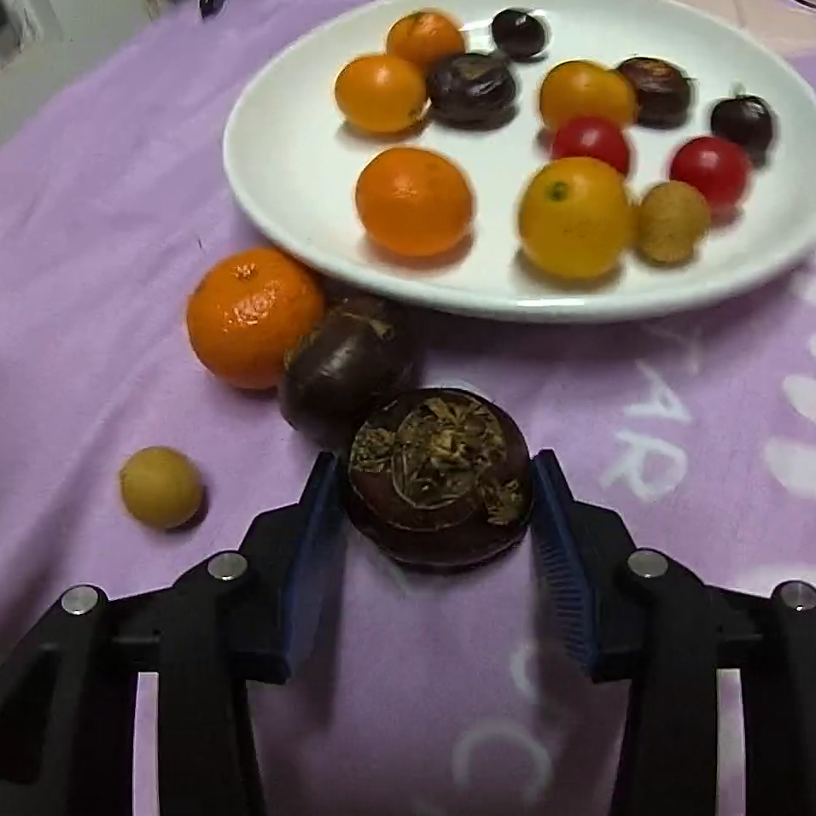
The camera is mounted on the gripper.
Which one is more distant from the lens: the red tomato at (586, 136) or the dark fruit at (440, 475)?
the red tomato
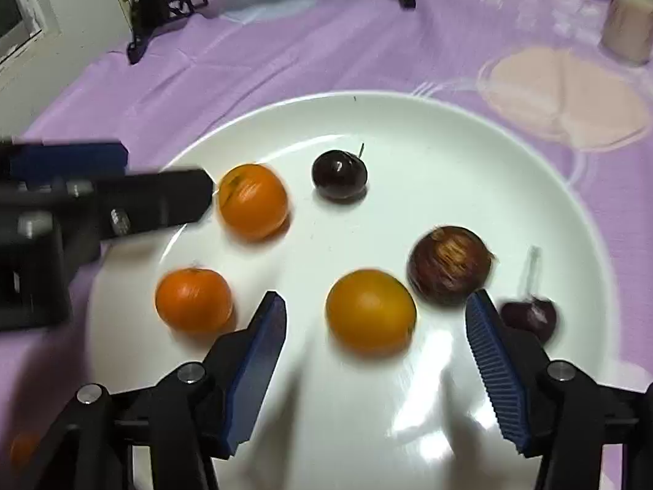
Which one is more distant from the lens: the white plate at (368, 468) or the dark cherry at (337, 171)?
the dark cherry
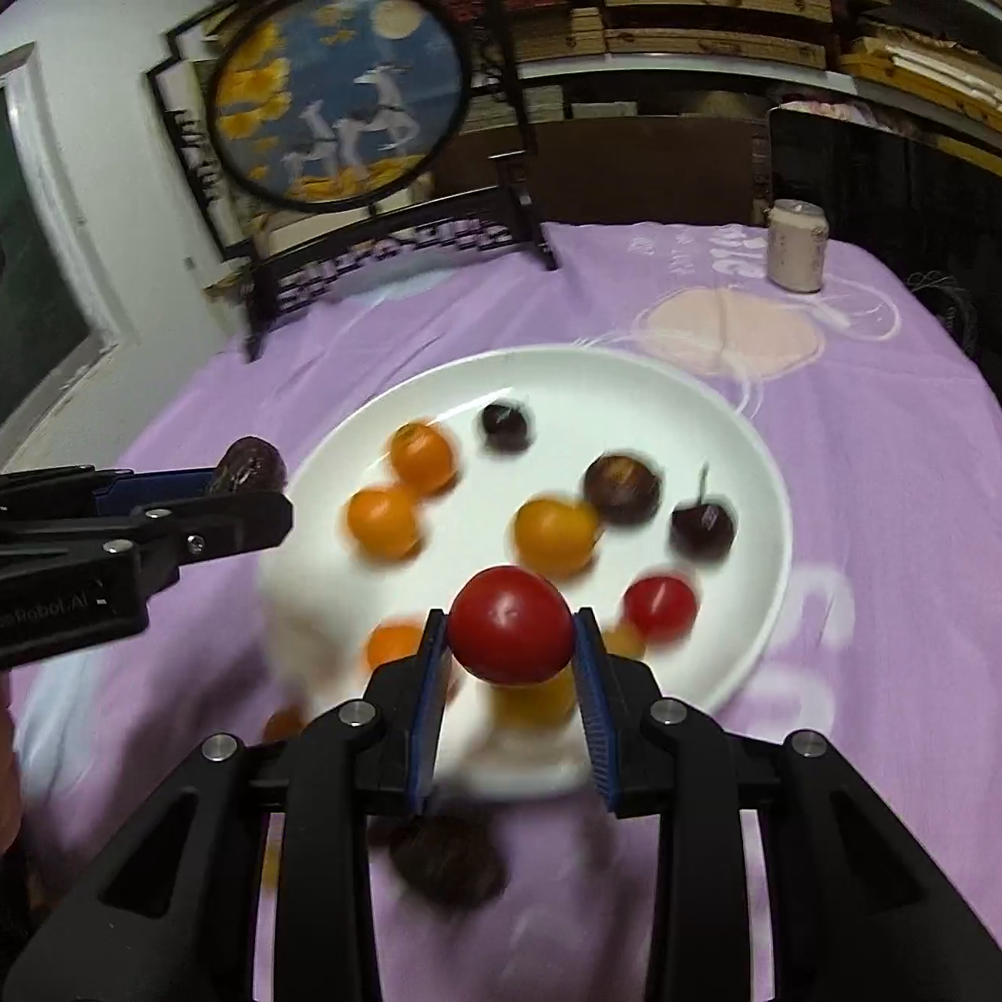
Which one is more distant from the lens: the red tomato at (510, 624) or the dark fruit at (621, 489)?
the dark fruit
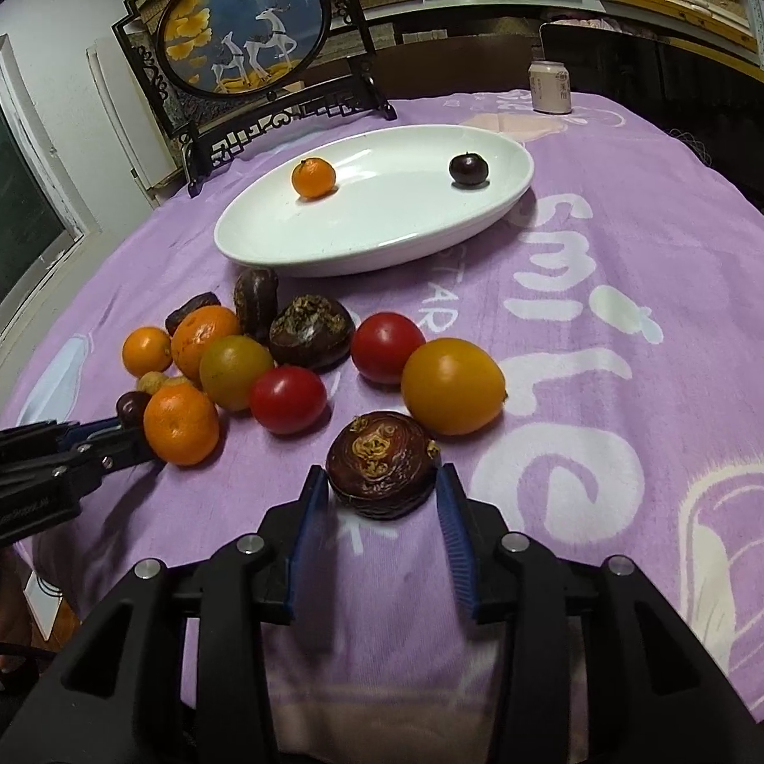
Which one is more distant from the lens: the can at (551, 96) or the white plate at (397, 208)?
the can
